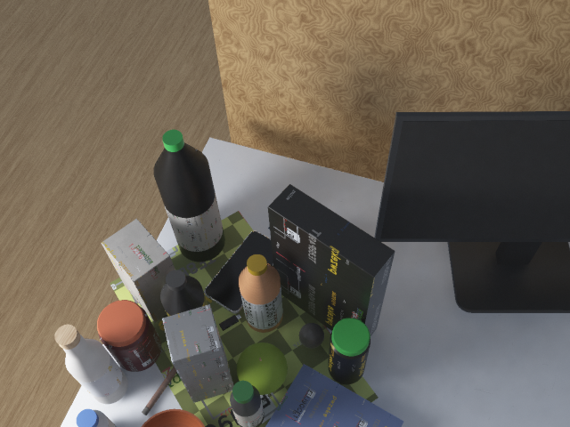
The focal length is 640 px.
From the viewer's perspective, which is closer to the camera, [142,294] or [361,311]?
[361,311]

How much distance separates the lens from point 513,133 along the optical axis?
832mm

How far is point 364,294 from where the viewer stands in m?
0.913

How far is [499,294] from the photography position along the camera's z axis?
3.709 ft

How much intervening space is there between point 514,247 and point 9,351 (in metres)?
1.629

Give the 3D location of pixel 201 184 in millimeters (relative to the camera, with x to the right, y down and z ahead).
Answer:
(-130, -45, 1008)

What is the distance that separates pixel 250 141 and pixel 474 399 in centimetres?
76.5

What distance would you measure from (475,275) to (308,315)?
30.8 cm

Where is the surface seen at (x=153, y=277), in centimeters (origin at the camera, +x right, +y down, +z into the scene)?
(-20.9, 10.3, 102.5)

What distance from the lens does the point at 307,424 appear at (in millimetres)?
1003

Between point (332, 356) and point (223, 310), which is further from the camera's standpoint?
point (223, 310)

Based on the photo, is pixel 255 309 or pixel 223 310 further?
pixel 223 310

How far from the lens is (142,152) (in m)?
2.463

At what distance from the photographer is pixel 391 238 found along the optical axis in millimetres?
1068

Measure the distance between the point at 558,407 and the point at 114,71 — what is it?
7.271 ft

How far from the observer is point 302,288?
3.483 feet

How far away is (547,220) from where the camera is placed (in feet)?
3.313
